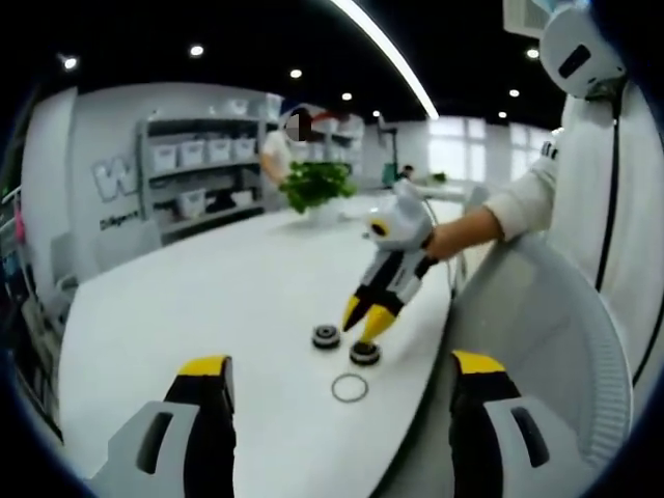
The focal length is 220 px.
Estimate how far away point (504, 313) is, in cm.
23.1
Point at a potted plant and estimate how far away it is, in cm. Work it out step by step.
Location: (312, 184)
Opposite edges: (280, 189), (355, 189)
Apparent size = 355 - 280 = 75 px
Actual size ≈ 32.8 cm
Depth = focal length · actual size / apparent size = 220 · 32.8 / 75 = 96.2 cm
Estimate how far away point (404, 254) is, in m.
0.291
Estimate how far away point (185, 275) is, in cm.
55.6
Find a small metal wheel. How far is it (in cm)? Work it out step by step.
Location: (326, 337)
Opposite edges: (312, 337), (340, 337)
Apparent size = 340 - 312 = 28 px
Actual size ≈ 4.1 cm
Depth = focal length · actual size / apparent size = 220 · 4.1 / 28 = 32.2 cm
